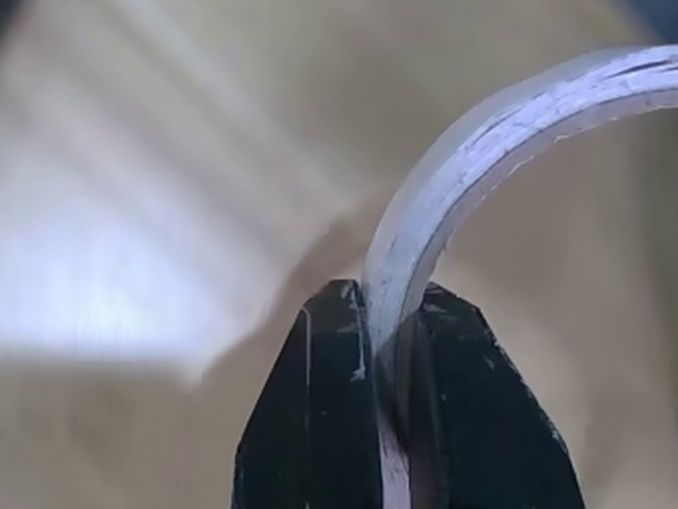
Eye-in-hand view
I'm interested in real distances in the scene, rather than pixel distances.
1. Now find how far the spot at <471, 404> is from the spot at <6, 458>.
8.9 cm
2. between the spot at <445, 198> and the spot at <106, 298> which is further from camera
The spot at <106, 298>
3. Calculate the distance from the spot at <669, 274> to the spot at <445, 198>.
10.4 cm
